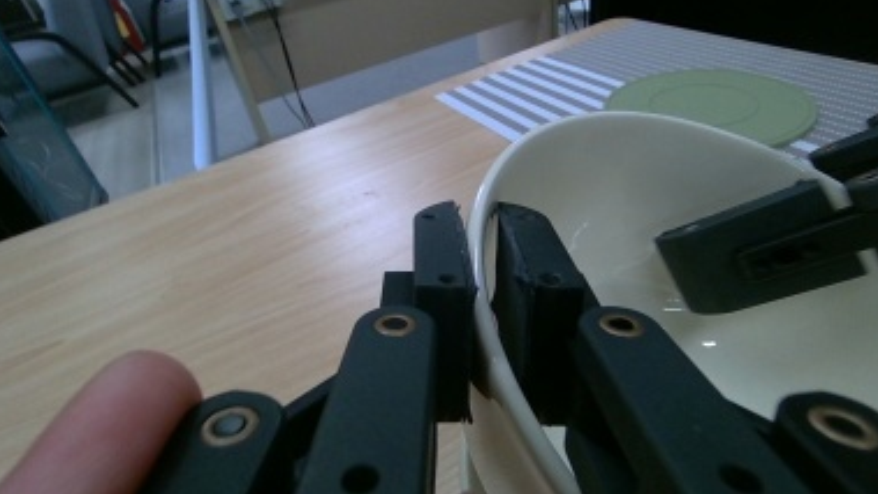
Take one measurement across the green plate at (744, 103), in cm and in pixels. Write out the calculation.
Physical size ≈ 15.1 cm
Edges: (637, 81), (813, 121)
Size in pixels = √((813 - 637)² + (121 - 81)²) = 180 px
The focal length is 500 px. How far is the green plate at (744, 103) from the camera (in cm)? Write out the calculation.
Depth = focal length · physical size / size in pixels = 500 · 15.1 / 180 = 41.9 cm
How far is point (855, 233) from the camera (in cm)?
9.4
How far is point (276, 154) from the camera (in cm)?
50.6
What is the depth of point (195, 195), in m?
0.462
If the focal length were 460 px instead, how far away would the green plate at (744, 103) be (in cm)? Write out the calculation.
Depth = focal length · physical size / size in pixels = 460 · 15.1 / 180 = 38.6 cm
